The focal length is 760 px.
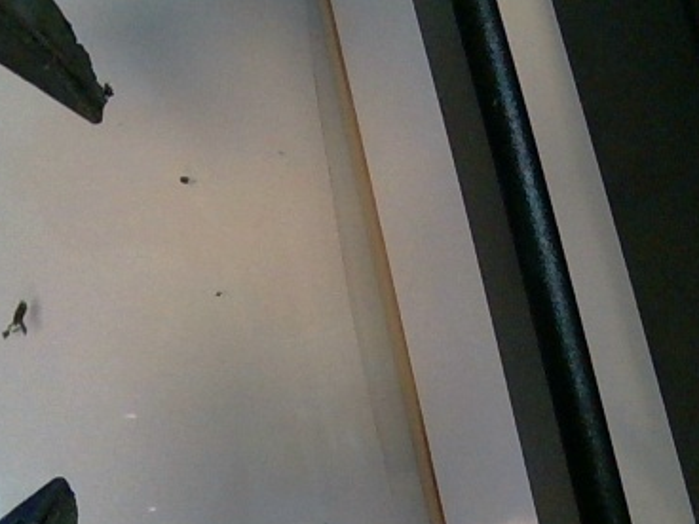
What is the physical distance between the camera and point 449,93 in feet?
0.369

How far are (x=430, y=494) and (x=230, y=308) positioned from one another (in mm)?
95

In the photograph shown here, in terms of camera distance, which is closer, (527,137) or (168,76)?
(527,137)

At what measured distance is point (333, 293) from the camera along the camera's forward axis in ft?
0.900

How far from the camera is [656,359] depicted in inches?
4.22

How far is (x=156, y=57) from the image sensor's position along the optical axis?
28.2 centimetres

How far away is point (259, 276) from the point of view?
0.269 meters

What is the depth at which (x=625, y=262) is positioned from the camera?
11.3cm

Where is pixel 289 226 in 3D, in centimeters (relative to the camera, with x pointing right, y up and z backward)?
(-2.2, 1.2, -27.7)

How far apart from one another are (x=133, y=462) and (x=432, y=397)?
10.0cm

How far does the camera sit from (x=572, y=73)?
0.118 m

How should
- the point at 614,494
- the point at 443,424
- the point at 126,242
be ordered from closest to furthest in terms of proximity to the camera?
the point at 614,494, the point at 443,424, the point at 126,242

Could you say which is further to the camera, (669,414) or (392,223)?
(392,223)

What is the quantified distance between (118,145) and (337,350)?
106 millimetres

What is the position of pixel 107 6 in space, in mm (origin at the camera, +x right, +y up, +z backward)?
(-89, 93, -283)

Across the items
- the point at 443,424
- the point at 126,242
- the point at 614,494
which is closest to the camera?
the point at 614,494

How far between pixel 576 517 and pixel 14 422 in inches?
7.89

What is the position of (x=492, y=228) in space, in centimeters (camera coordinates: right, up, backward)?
(1.9, 0.4, -10.4)

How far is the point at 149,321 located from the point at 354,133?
100mm

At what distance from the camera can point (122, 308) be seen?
255 mm

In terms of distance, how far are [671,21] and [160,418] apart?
195mm

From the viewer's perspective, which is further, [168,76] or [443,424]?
[168,76]

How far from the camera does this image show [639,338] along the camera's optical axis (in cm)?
11.2
